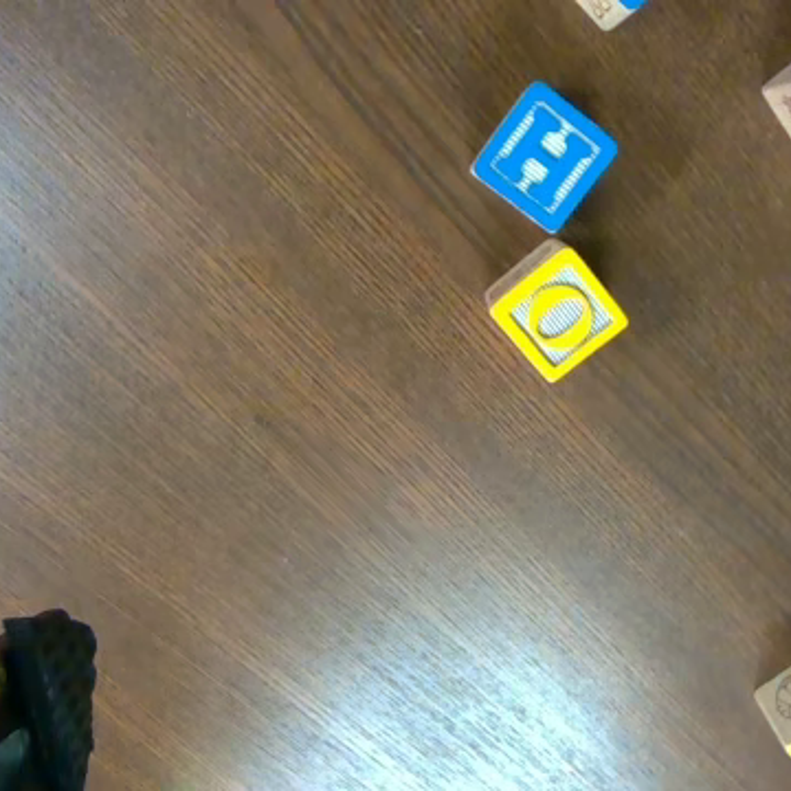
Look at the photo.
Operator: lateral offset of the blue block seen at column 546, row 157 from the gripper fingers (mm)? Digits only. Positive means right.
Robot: 29
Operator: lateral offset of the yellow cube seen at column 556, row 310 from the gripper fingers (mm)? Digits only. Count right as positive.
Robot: 34
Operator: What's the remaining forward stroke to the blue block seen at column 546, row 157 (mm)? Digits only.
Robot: 134
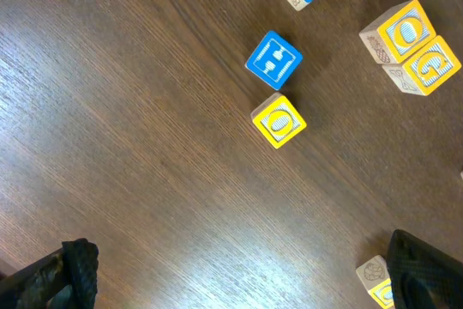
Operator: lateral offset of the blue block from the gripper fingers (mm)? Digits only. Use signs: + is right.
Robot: 30
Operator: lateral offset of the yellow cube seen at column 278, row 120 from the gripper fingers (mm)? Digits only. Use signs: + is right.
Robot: 34
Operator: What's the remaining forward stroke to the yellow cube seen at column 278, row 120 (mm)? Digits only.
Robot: 129
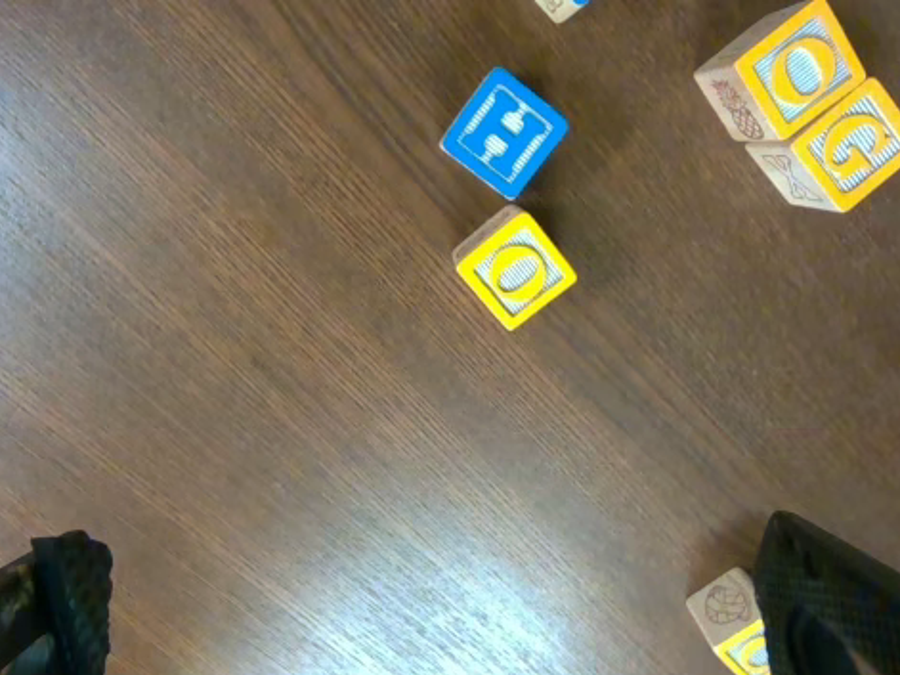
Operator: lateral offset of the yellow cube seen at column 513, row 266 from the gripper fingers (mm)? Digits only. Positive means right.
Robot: 34
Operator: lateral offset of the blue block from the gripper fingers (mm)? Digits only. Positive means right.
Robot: 30
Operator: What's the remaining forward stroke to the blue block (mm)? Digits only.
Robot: 134
